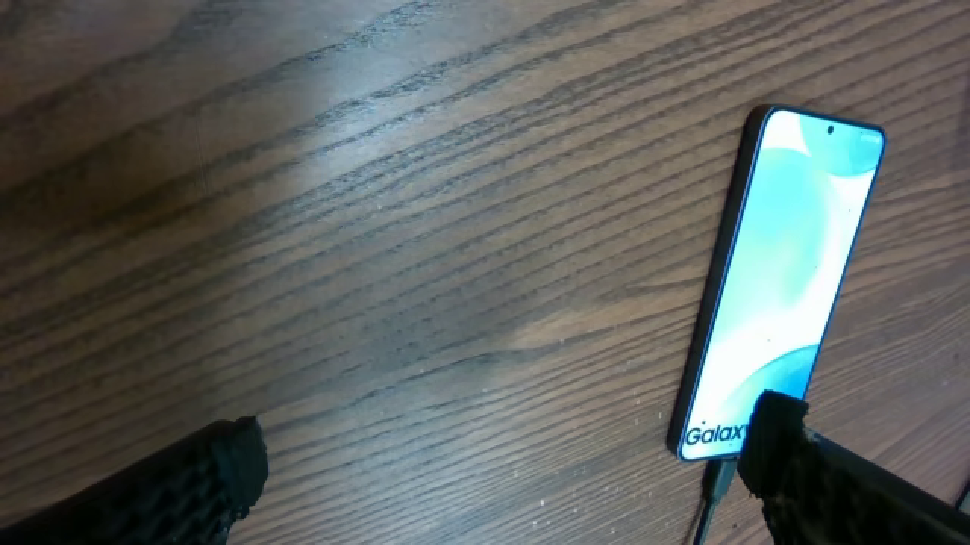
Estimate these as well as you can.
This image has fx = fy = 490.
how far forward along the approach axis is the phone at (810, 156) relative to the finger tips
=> 12.8 centimeters along the approach axis.
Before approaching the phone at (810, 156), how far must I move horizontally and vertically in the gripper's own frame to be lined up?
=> Go 13.2 centimeters right and 2.8 centimeters up.
